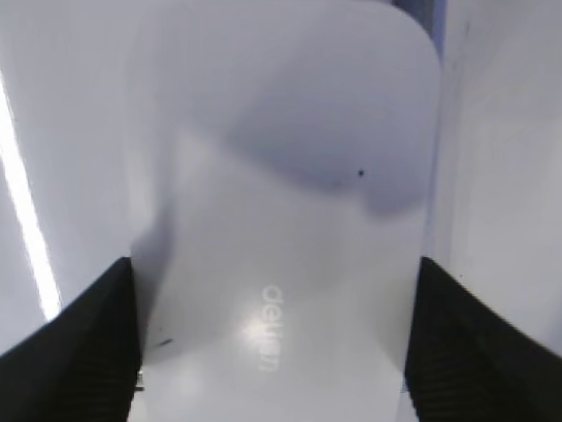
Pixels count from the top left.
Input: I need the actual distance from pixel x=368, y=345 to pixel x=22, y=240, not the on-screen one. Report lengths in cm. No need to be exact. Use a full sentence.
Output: The straight-line distance between pixel x=368, y=345 and pixel x=22, y=240 is 19 cm.
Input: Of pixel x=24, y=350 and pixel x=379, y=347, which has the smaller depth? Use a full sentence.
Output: Of pixel x=24, y=350 and pixel x=379, y=347, the lower depth value goes to pixel x=24, y=350.
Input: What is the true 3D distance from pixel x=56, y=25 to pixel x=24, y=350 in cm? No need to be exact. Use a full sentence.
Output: The distance from pixel x=56, y=25 to pixel x=24, y=350 is 15 cm.
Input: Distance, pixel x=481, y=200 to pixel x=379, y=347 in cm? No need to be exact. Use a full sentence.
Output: The 3D distance between pixel x=481, y=200 and pixel x=379, y=347 comes to 13 cm.
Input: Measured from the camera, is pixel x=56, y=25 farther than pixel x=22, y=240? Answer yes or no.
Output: No
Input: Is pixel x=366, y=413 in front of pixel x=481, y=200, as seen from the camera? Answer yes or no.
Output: Yes
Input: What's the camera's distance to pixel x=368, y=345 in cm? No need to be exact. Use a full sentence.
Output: The range from the camera to pixel x=368, y=345 is 12 cm.
